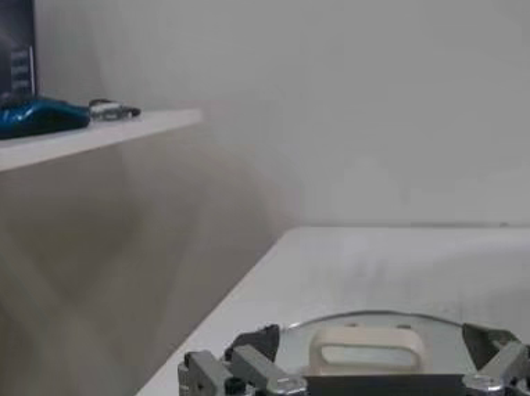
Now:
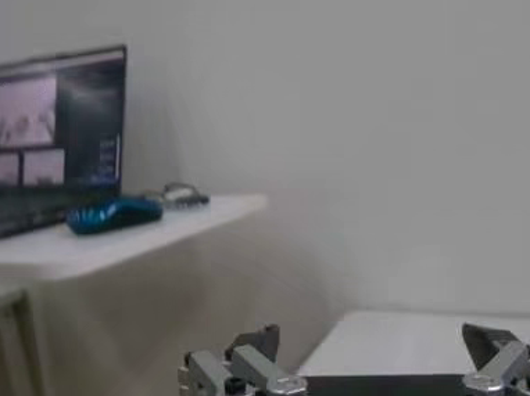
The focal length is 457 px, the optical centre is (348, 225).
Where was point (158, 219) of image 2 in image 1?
[84, 127]
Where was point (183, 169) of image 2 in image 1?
[109, 88]
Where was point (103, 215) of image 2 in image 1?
[19, 116]
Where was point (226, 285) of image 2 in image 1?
[164, 210]
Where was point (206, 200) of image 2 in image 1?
[136, 112]
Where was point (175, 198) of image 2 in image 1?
[102, 110]
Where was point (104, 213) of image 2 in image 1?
[21, 115]
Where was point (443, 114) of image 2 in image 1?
[378, 25]
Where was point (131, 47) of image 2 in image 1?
out of view
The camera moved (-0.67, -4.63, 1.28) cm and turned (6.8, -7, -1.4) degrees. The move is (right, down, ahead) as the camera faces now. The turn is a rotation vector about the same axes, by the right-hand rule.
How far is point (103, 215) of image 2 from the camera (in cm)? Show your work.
Same point in image 1: (19, 116)
Lens distortion: small
Without the rotation = (19, 116) rotated by (-6.8, 7, 1.4) degrees = (105, 171)
Parallax in y = 171 − 215 = -44 px
Pixels from centre = 171 − 225 = -54 px
Depth = (focal length × move down − pixels from centre × move ahead) ÷ parallax = (457 × (-4.63) − (-54) × 1.28) ÷ (-44) = (-2115.91 − (-69.12)) ÷ (-44) = -2046.79 ÷ (-44) = 46.5 cm
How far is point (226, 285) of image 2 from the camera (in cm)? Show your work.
Same point in image 1: (164, 210)
Lens distortion: small
Without the rotation = (164, 210) rotated by (-6.8, 7, 1.4) degrees = (226, 260)
Parallax in y = 260 − 285 = -25 px
Pixels from centre = 260 − 225 = 35 px
Depth = (focal length × move down − pixels from centre × move ahead) ÷ parallax = (457 × (-4.63) − 35 × 1.28) ÷ (-25) = (-2115.91 − 44.8) ÷ (-25) = -2160.71 ÷ (-25) = 86.4 cm
